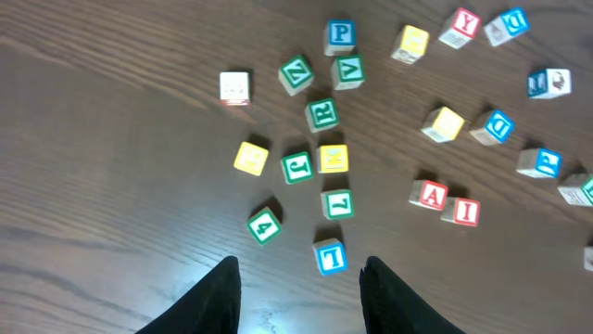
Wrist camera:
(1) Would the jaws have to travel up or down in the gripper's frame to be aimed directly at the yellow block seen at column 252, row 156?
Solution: down
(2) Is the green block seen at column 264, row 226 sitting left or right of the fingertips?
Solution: left
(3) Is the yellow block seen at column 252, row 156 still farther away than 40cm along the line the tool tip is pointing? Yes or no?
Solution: No
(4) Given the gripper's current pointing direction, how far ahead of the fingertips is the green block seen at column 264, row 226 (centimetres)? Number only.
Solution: 19.5
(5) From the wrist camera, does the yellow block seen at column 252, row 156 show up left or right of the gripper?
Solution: left
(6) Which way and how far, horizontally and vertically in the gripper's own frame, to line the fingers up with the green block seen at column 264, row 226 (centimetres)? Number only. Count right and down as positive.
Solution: -3.7, 13.0
